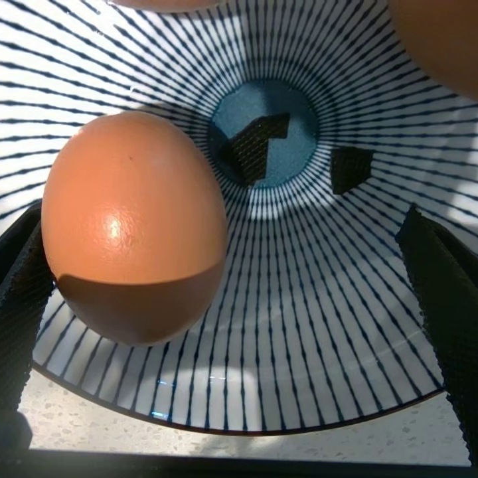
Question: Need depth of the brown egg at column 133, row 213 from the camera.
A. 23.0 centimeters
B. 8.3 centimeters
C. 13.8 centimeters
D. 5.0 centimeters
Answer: B.

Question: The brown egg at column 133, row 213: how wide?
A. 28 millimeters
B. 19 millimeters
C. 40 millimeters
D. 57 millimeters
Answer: C.

